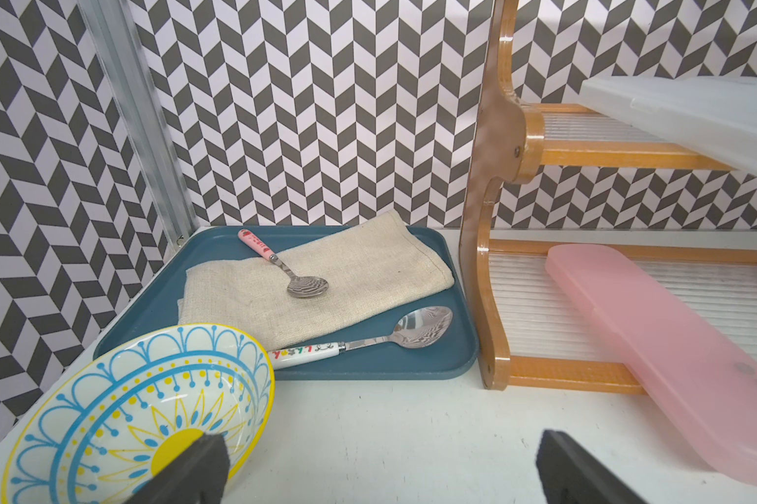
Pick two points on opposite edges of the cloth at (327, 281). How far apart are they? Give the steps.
True span ≈ 26.4 cm
Edge pixels: (179, 322), (435, 252)
Span in the image = √((435 − 179)² + (322 − 252)²) = 265 px
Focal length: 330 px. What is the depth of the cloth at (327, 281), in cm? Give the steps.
Distance = focal length × true span ÷ span in the image = 330 × 26.4 ÷ 265 = 32.9 cm
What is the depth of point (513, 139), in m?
0.22
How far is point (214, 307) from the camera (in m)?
0.32
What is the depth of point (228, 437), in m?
0.22
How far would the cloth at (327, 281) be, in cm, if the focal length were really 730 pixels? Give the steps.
Distance = focal length × true span ÷ span in the image = 730 × 26.4 ÷ 265 = 72.7 cm
